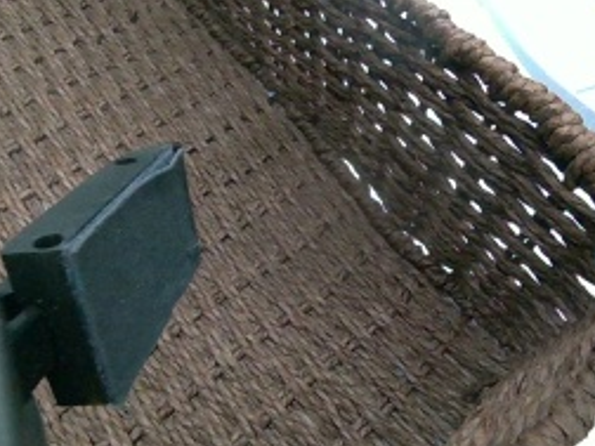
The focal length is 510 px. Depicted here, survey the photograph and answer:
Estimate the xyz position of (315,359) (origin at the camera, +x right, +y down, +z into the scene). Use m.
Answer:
(0.008, 0.057, 0.215)

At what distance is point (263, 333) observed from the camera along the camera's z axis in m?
0.221

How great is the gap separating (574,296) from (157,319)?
0.133 metres

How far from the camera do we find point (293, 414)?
0.671 ft

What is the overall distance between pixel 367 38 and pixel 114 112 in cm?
15.6

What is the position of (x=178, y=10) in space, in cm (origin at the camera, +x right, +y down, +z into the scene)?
(-7.1, -13.0, 32.4)

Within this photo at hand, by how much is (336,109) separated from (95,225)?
0.175 meters

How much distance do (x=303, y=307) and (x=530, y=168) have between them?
0.385 feet

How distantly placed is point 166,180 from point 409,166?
0.133 metres

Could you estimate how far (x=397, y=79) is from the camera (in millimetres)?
181

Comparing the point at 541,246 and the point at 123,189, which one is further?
the point at 541,246

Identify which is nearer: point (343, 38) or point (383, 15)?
point (383, 15)

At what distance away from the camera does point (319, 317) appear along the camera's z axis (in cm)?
22.5

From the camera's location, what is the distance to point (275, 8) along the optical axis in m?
0.235

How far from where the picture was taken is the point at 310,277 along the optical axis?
0.234 meters

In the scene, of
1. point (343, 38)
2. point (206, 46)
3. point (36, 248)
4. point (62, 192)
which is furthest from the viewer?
point (206, 46)

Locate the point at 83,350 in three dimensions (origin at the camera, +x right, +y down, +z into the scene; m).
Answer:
(-0.029, 0.017, 0.074)

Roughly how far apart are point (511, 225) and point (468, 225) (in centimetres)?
2.3

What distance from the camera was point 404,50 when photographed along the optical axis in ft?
0.555

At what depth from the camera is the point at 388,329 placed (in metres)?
0.221

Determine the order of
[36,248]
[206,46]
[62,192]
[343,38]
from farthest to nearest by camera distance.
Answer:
[206,46] > [62,192] > [343,38] > [36,248]

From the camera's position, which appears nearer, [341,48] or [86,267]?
[86,267]

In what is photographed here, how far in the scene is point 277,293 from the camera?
0.231 meters
